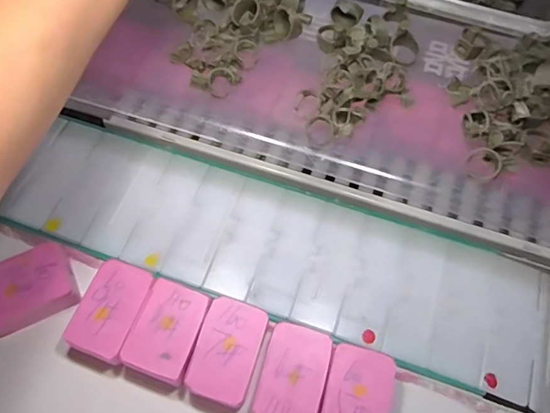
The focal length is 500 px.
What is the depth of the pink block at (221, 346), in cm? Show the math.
Edge pixels: (242, 302), (210, 400)
True span ≈ 7.9 cm
Span in pixels = √((242 − 210)² + (400 − 302)²) = 103 px
Distance from the camera = focal length × true span ÷ span in pixels = 500 × 7.9 ÷ 103 = 38.3 cm
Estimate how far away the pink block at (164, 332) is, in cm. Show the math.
Edge pixels: (184, 286), (146, 375)
True span ≈ 7.5 cm
Span in pixels = √((184 − 146)² + (375 − 286)²) = 97 px
Distance from the camera = focal length × true span ÷ span in pixels = 500 × 7.5 ÷ 97 = 38.7 cm
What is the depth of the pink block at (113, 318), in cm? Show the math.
Edge pixels: (127, 264), (87, 355)
True span ≈ 7.9 cm
Span in pixels = √((127 − 87)² + (355 − 264)²) = 99 px
Distance from the camera = focal length × true span ÷ span in pixels = 500 × 7.9 ÷ 99 = 39.9 cm
